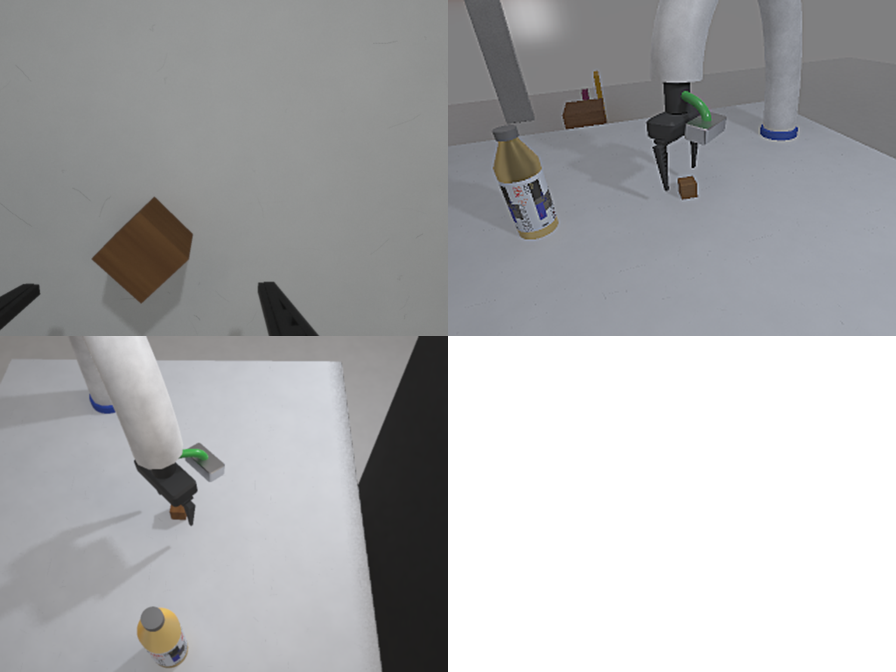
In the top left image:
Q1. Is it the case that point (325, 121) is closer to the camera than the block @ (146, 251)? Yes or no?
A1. No.

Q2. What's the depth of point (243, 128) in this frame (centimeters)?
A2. 13.0 centimeters.

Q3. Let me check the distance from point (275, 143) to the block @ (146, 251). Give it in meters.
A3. 0.080 meters.

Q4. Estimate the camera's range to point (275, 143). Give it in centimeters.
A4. 13.2 centimeters.

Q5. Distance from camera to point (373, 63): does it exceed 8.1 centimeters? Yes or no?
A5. Yes.

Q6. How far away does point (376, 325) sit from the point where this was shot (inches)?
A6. 5.8 inches.

